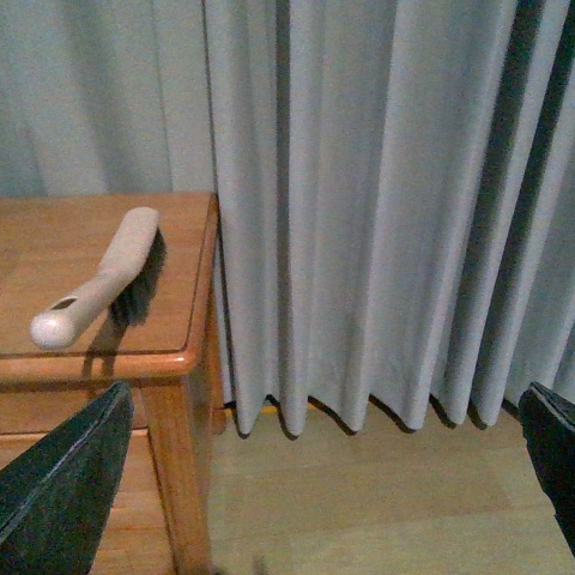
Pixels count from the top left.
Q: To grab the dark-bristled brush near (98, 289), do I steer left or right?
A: Left.
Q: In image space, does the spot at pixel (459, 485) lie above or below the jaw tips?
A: Below.
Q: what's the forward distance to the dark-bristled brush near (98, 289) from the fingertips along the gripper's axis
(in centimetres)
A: 23.8 centimetres.
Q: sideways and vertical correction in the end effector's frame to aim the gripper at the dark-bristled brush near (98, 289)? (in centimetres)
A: Left: 14.9 centimetres, then down: 10.9 centimetres.
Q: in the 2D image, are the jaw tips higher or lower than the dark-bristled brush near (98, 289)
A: Lower.
